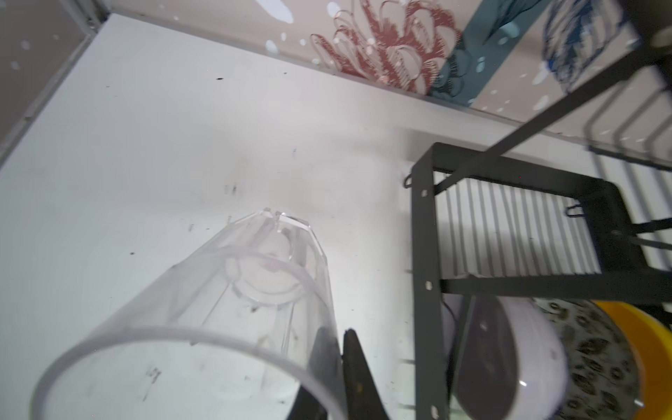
How far into the scene is the surface at 327,240, counting from the camera? Answer: 289 mm.
Answer this for the image: the surface at 100,159 closer to the camera than the surface at 321,43? Answer: Yes.
Compare the surface at 222,218 with the surface at 553,113: which one is closer to the camera? Answer: The surface at 553,113.
